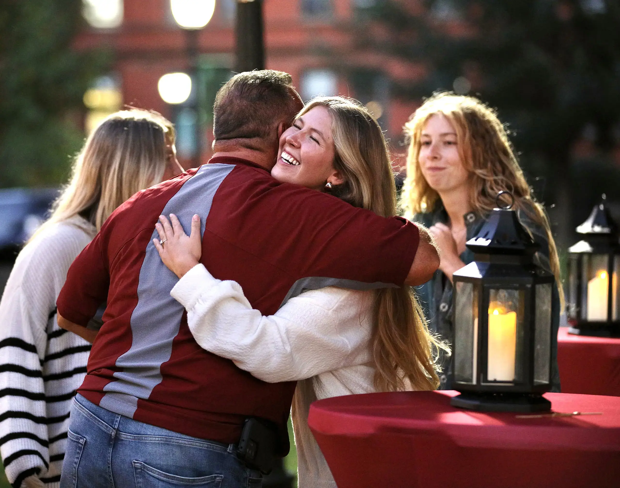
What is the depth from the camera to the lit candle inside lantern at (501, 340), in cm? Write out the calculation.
Edges: (498, 308), (497, 380)
Actual span across the line of sight ≈ 20.3 cm
Span in the image = √((498 - 497)² + (380 - 308)²) = 72 px
Focal length ≈ 1730 px
Distance from the camera = focal length · actual span / span in the image = 1730 · 20.3 / 72 = 487.8 cm
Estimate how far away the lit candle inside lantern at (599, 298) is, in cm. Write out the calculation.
Edges: (599, 270), (598, 320)
Actual span across the line of sight ≈ 25.9 cm
Span in the image = √((599 - 598)² + (320 - 270)²) = 50 px
Distance from the camera = focal length · actual span / span in the image = 1730 · 25.9 / 50 = 896.1 cm
